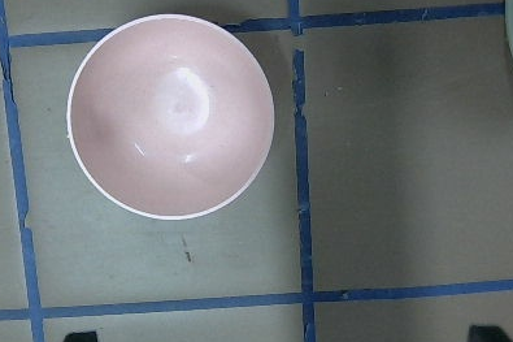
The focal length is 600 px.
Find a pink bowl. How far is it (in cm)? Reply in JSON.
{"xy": [172, 108], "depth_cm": 49.1}
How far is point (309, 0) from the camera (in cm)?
48.3
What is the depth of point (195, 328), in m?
0.529
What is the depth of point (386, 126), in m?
0.499
